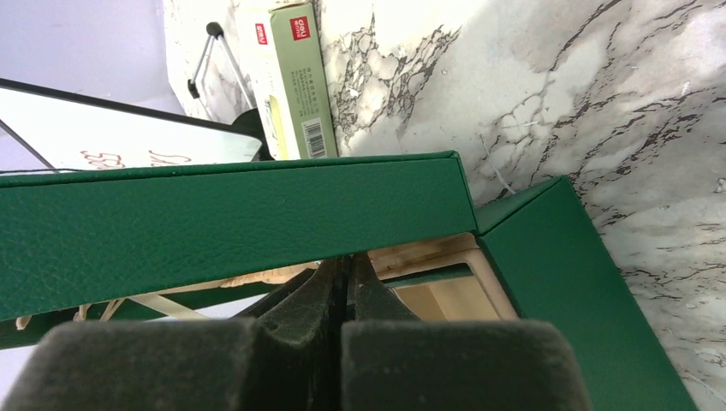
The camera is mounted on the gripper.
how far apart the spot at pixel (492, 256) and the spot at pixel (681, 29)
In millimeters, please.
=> Roughly 86 mm.
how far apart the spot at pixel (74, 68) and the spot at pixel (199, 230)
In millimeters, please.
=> Roughly 628 mm.
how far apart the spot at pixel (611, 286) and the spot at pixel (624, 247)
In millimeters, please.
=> Roughly 17 mm.
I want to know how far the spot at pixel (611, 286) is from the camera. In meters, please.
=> It's about 0.146 m away.
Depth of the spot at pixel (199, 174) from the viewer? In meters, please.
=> Close to 0.090 m.
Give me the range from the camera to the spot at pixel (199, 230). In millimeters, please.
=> Roughly 86 mm.
